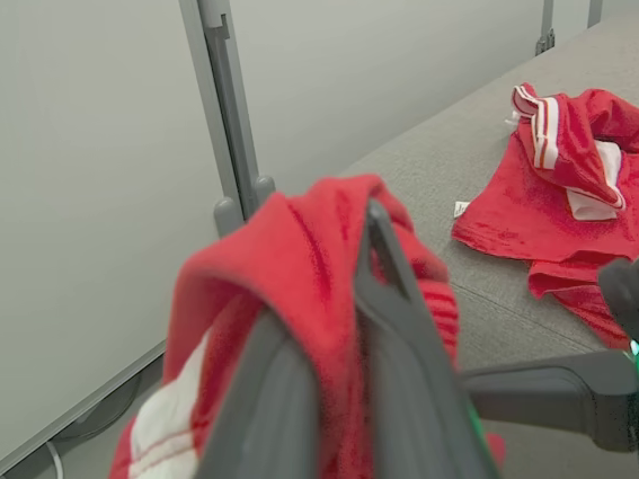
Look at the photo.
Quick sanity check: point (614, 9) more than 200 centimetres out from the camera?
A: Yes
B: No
B

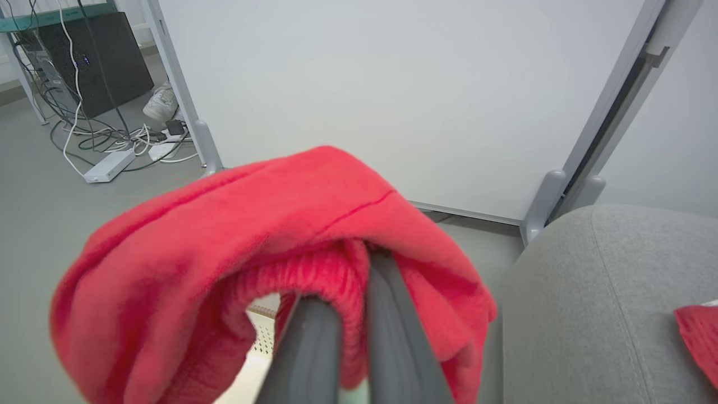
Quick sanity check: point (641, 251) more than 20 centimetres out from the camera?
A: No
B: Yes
B

